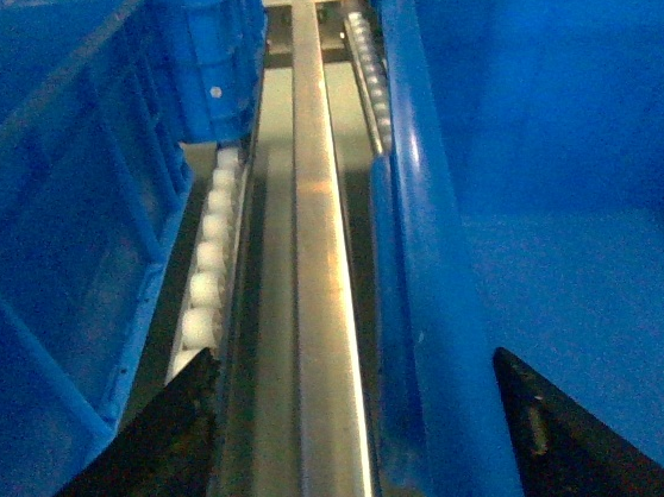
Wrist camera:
At what distance from the camera does the blue box at pixel (51, 238) appear? Answer in inches. Return JSON.
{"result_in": 9.0}
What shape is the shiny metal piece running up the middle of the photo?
It is a long, straight, narrow bar.
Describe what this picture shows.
A close view between two blue plastic containers, with a long shiny metal strip between them, rows of small pale rollers, and dark gripper fingers at the bottom edge.
Along the approach direction, how far is the spot at pixel (319, 321) past the fingertips? Answer in inches. Return JSON.
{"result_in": 6.6}
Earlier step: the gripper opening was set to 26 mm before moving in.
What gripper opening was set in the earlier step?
The gripper opening was set to 26 mm.
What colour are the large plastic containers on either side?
Blue.
Would the gripper have to move left or right to meet the blue box at pixel (51, 238)? Return JSON.
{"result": "left"}
